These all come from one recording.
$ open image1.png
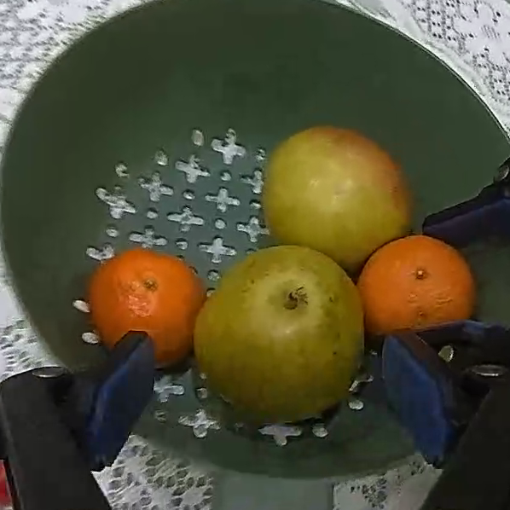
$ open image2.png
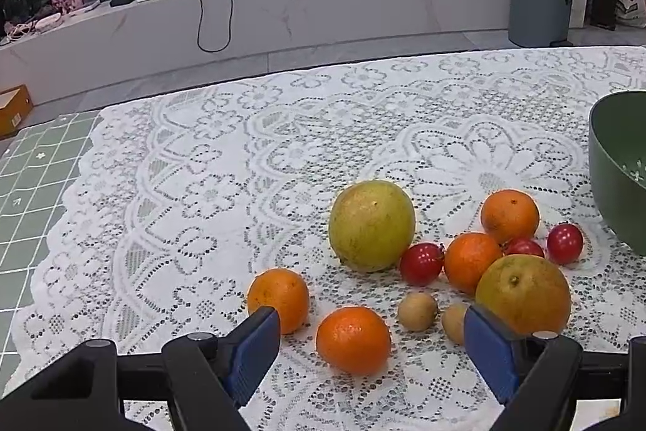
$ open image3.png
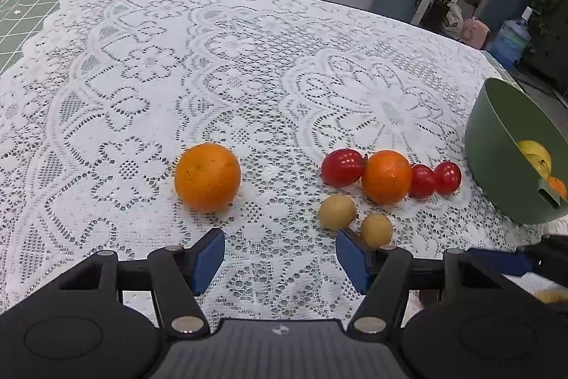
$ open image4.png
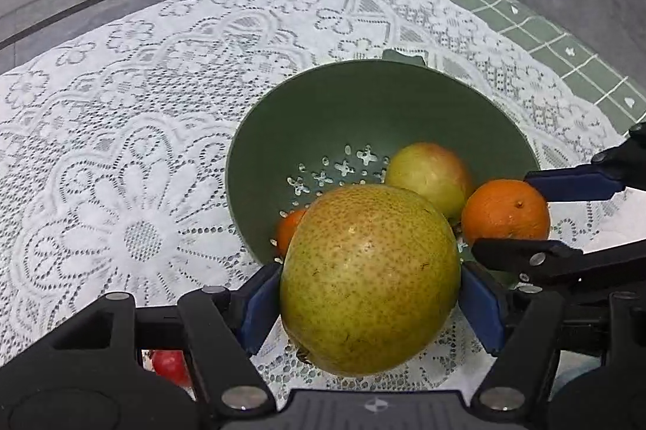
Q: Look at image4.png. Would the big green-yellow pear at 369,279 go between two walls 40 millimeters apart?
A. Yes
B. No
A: B. No
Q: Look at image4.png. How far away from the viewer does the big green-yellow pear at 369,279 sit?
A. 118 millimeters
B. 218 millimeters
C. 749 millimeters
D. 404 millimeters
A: A. 118 millimeters
